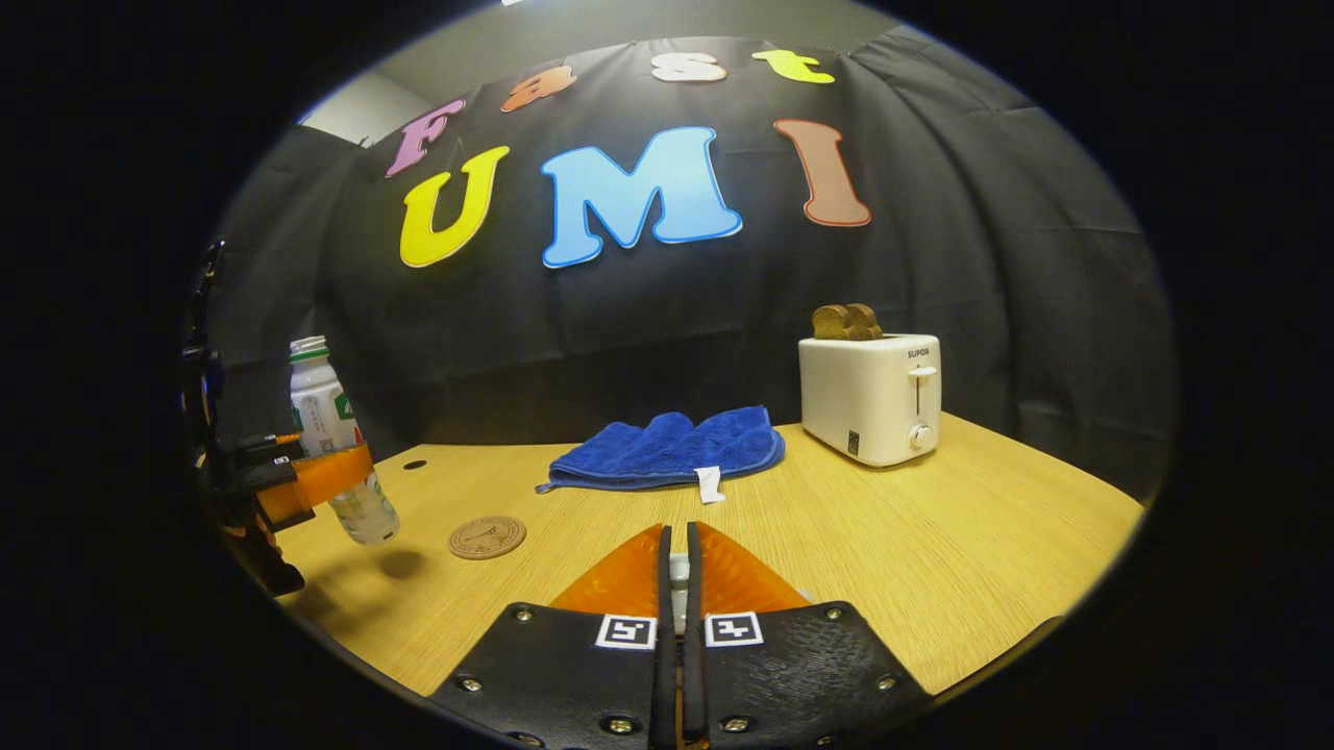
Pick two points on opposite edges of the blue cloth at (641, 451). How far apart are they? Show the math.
True size ≈ 30.7 cm
Endpoints: (553, 462), (780, 436)
Apparent size = √((780 − 553)² + (462 − 436)²) = 228 px
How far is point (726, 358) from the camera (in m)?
0.60
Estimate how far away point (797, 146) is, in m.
0.55
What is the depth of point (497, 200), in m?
0.61
